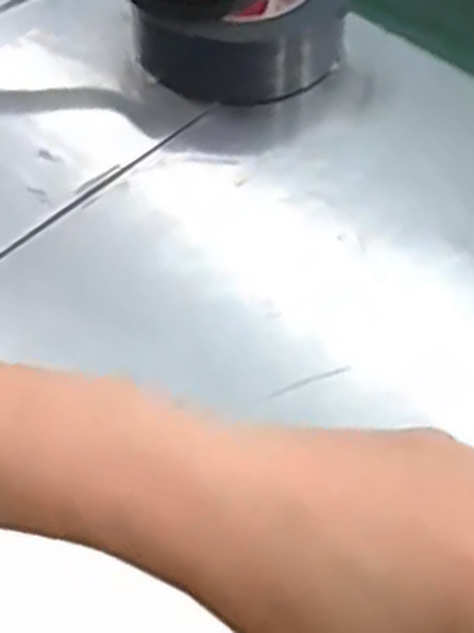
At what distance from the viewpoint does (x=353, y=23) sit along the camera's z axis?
0.612m

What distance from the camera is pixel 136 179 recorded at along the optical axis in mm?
547

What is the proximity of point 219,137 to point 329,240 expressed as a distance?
0.308 ft

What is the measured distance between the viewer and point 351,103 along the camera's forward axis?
22.93 inches

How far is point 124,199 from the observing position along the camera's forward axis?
0.537m

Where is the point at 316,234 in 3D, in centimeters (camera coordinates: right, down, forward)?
(3.9, -4.1, 52.5)

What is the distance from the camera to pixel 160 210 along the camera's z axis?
0.533 metres

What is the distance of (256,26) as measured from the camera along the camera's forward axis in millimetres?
564

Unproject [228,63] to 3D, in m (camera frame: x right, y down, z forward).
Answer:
(-0.004, -0.140, 0.574)

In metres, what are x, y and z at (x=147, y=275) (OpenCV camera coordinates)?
(-0.043, -0.020, 0.504)

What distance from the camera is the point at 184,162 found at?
1.817ft

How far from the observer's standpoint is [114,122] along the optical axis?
57.6 cm

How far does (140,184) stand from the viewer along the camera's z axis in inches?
21.44
